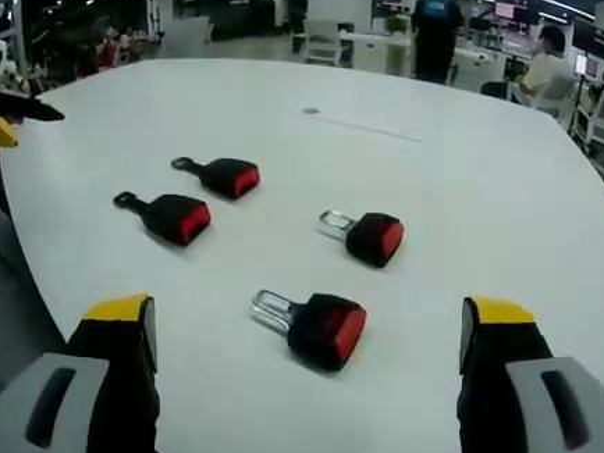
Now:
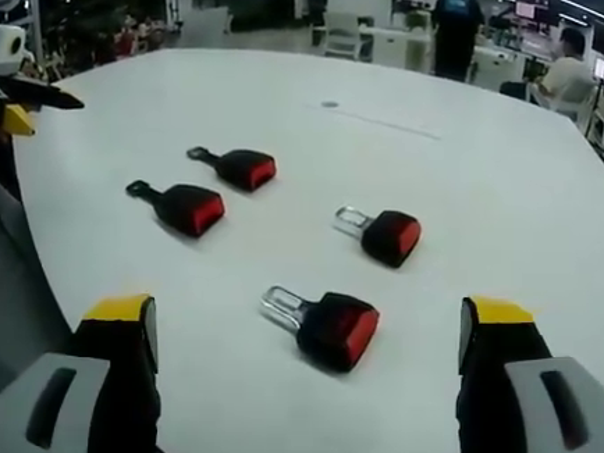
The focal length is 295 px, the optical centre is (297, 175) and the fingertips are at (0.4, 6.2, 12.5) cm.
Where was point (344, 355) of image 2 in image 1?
[334, 353]
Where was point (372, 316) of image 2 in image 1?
[359, 315]
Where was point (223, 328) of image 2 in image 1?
[215, 332]
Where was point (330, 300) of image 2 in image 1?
[317, 301]
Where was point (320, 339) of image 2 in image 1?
[311, 338]
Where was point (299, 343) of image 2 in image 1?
[290, 345]
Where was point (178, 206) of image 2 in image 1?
[165, 215]
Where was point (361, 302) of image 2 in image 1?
[347, 301]
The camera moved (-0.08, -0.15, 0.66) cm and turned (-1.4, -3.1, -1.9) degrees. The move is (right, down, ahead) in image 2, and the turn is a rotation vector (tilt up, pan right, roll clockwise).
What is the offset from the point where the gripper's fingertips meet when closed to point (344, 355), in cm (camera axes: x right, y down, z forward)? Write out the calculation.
Match in image 1: (334, 353)
Lens distortion: too large to triangulate
Depth by eye ≈ 17.0 cm
Right of the camera ≈ 3.2 cm
Down from the camera ≈ 12.1 cm
Offset = (right, down, depth) − fingertips = (3.2, 12.1, 17.0) − (0.4, 6.2, 12.5) = (2.8, 5.9, 4.5) cm
Would closing now pinch that exact spot? no
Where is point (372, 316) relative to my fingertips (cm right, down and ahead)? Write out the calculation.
Match in image 1: (359, 315)
Lens distortion: too large to triangulate
Depth by eye ≈ 19.3 cm
Right of the camera ≈ 5.5 cm
Down from the camera ≈ 10.3 cm
Offset = (right, down, depth) − fingertips = (5.5, 10.3, 19.3) − (0.4, 6.2, 12.5) = (5.1, 4.1, 6.8) cm
Would closing now pinch that exact spot? no
